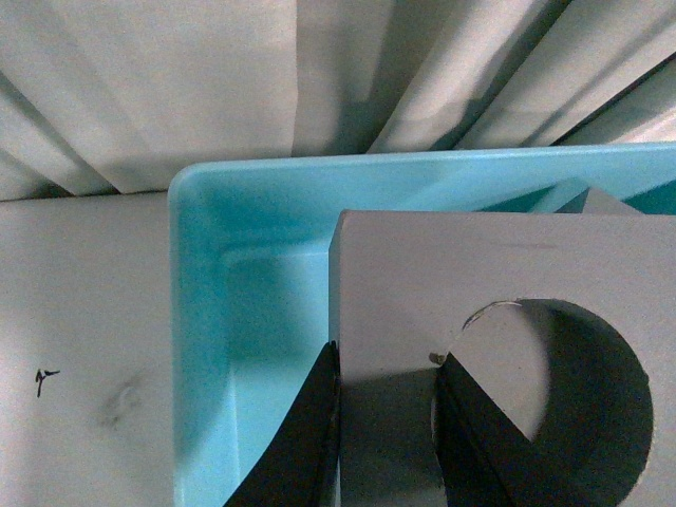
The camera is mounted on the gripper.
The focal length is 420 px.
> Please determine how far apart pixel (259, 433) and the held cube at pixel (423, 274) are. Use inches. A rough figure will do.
Roughly 7 inches.
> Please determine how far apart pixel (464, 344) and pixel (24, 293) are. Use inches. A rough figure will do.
Roughly 10 inches.
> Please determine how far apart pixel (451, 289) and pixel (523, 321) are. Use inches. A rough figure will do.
Roughly 1 inch.
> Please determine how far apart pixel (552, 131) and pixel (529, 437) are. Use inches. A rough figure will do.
Roughly 8 inches.
